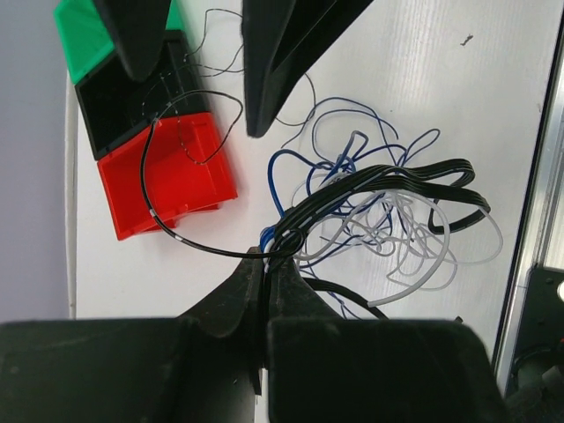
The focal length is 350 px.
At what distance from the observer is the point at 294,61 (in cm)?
13.1

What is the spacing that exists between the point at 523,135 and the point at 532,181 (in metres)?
0.044

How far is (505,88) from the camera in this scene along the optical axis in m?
0.319

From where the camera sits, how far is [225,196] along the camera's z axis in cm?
43.9

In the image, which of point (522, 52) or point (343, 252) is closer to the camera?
point (522, 52)

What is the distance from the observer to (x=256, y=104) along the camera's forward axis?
12.9cm

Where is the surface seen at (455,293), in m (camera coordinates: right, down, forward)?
(0.177, 0.080, 0.355)

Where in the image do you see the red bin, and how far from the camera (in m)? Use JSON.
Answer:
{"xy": [167, 181], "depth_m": 0.530}

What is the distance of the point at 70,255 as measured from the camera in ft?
2.237

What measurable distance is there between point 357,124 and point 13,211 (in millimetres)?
601

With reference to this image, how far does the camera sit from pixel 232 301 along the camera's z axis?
0.087 m

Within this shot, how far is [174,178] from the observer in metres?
0.523

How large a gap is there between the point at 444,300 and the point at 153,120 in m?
0.398

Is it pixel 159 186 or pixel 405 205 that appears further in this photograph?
pixel 159 186

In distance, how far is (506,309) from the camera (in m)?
0.334

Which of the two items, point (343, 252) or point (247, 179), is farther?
point (247, 179)

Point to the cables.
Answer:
(370,211)

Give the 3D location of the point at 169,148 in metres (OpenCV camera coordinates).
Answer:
(-0.167, -0.099, 0.501)

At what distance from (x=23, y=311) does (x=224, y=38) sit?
1.986ft
